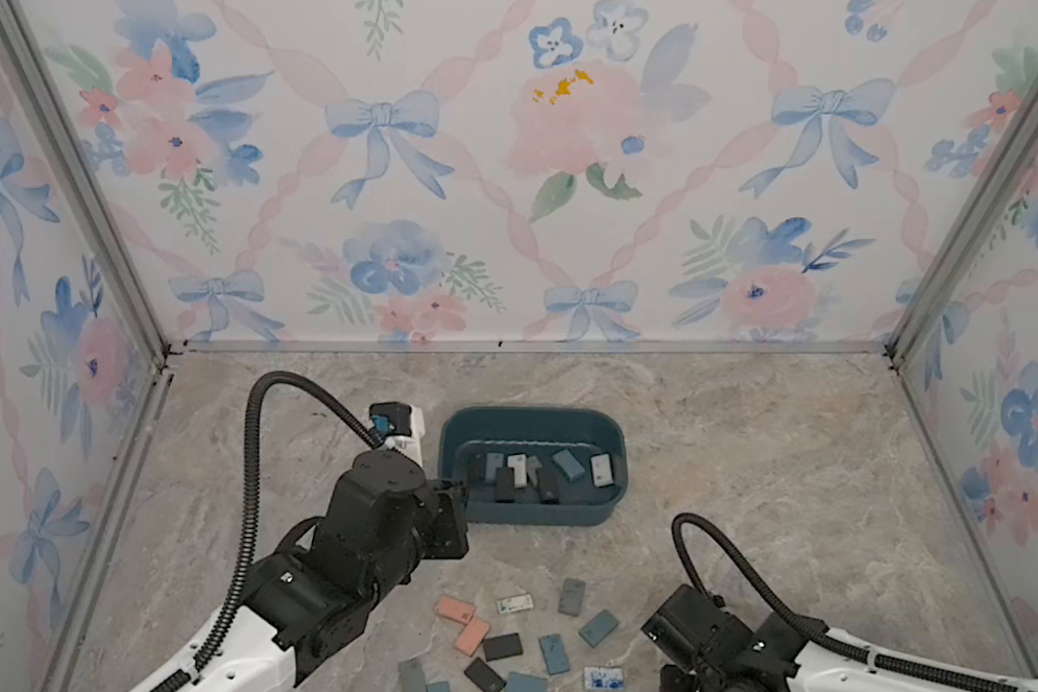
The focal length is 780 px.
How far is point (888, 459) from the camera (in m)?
1.098
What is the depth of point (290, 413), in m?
1.149
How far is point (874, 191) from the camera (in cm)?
105.2
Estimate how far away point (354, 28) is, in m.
0.891
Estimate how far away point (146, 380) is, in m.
1.240
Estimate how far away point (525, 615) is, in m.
0.946
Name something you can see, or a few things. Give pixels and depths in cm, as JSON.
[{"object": "grey eraser", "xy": [412, 677], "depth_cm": 89.8}, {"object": "pink eraser", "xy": [472, 636], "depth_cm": 92.5}, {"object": "blue eraser", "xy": [553, 651], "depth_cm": 91.5}, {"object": "pink eraser", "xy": [463, 611], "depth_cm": 94.5}, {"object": "black eraser", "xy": [486, 678], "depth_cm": 89.3}, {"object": "teal eraser", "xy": [534, 688], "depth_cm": 89.1}]
